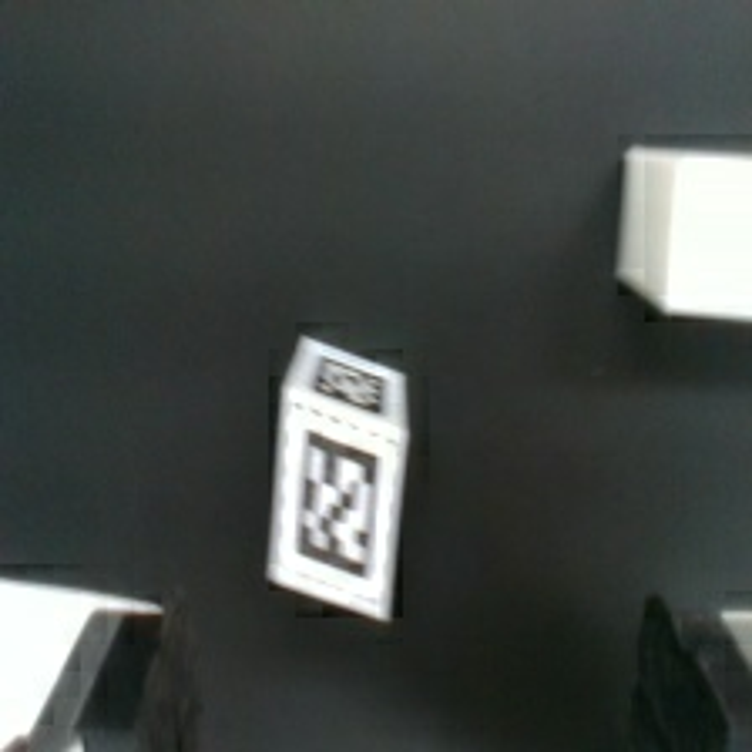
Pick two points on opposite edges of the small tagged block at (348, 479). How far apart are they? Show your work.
Physical span ≈ 3.2 cm
Edges: (277, 473), (401, 485)
Apparent span = √((401 - 277)² + (485 - 473)²) = 125 px
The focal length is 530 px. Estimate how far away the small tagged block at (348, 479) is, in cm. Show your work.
Distance = focal length · physical span / apparent span = 530 · 3.2 / 125 = 13.6 cm
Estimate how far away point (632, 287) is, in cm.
14.9
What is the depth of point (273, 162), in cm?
15.5
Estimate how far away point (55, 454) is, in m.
0.171
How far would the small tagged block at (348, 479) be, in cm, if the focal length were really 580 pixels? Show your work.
Distance = focal length · physical span / apparent span = 580 · 3.2 / 125 = 14.8 cm
